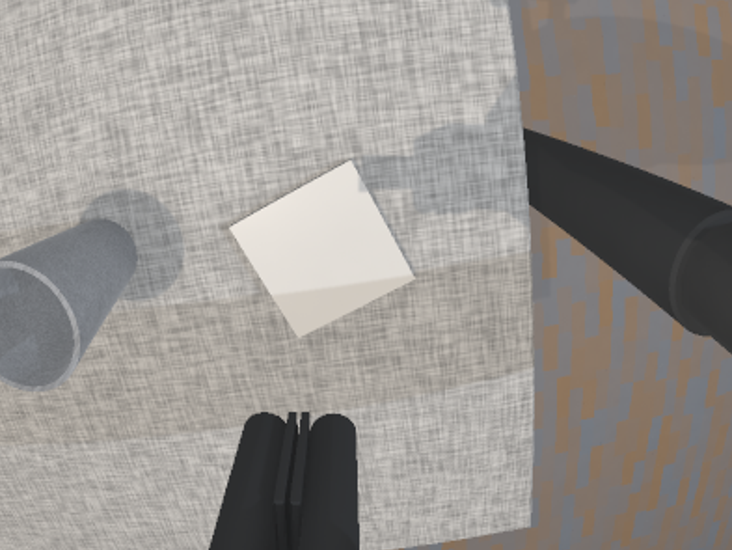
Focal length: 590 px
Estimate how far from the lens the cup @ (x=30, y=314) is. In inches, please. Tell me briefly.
Around 11.1 inches.
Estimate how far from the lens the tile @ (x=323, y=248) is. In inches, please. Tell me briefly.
Around 13.2 inches.
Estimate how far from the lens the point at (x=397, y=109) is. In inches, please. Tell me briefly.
Around 12.5 inches.
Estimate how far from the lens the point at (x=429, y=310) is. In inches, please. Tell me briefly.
Around 14.2 inches.
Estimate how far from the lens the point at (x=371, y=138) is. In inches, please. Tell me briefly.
Around 12.7 inches.
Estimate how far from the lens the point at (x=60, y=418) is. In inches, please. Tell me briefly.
Around 14.9 inches.
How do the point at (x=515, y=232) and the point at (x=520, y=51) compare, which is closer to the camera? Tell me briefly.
The point at (x=515, y=232) is nearer.
